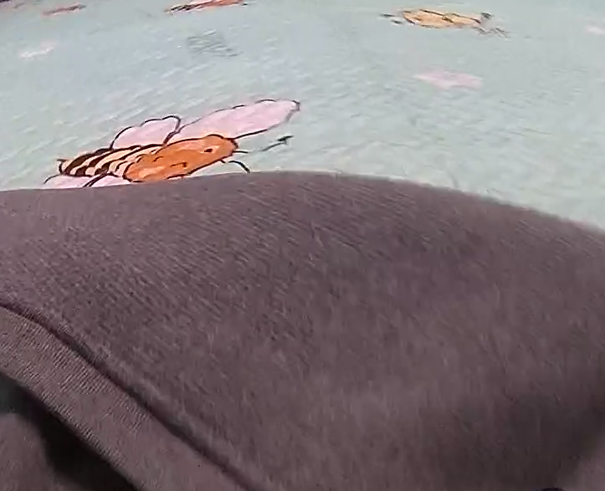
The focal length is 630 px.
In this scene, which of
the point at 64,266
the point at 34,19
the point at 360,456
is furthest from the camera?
the point at 34,19

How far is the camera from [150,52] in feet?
1.986

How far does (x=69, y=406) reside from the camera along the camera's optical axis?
13.2 cm

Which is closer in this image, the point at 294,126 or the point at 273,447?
the point at 273,447

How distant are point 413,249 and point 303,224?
0.097 ft

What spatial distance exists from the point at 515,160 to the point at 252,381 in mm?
245

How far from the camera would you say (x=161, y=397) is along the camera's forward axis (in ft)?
0.447

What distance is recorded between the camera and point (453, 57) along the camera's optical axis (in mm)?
533

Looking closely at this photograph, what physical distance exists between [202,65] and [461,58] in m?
0.228

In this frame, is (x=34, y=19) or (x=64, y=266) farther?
(x=34, y=19)

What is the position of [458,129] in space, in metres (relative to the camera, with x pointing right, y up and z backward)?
(0.095, 0.074, -0.375)

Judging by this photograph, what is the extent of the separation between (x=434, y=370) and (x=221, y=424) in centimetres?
5.2

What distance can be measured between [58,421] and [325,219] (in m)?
0.086

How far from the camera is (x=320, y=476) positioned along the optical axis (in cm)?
12.9

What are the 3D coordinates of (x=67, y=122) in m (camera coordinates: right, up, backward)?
(-0.174, 0.096, -0.438)

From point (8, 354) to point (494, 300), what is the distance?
12.2 cm

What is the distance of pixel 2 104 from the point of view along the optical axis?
0.508 meters

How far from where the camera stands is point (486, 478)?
0.437ft

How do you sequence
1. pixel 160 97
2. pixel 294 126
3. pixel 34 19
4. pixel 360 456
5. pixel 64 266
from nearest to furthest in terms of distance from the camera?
pixel 360 456
pixel 64 266
pixel 294 126
pixel 160 97
pixel 34 19

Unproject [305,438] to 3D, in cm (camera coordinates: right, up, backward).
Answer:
(0.0, -4.3, -13.4)

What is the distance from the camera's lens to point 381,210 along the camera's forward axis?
166mm

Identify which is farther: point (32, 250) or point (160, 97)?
point (160, 97)

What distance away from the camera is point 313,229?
16.3 cm
